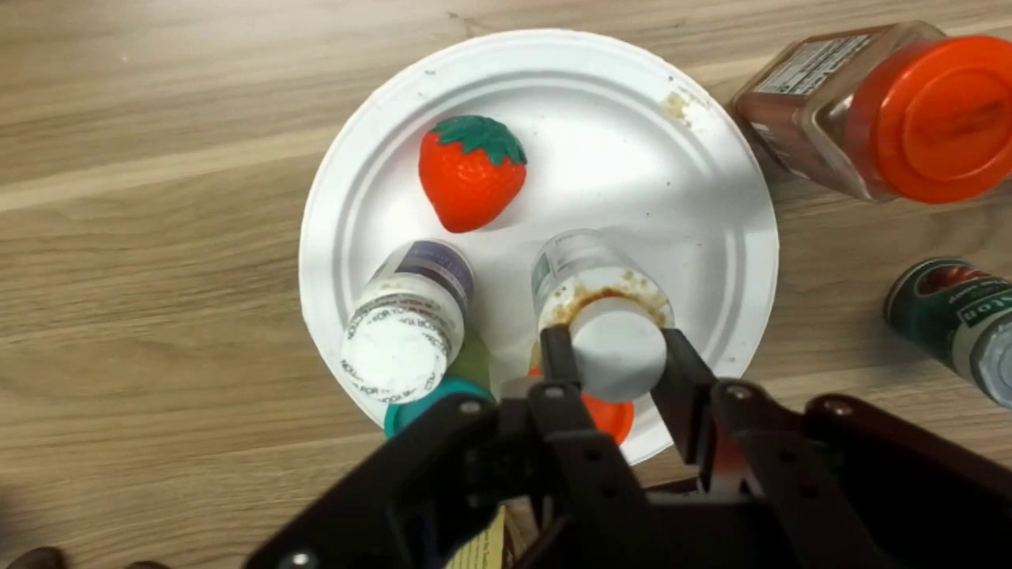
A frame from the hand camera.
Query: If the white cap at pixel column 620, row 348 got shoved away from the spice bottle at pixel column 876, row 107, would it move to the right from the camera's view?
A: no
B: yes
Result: A
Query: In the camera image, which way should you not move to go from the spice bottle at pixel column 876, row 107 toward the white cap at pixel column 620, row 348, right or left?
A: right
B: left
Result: A
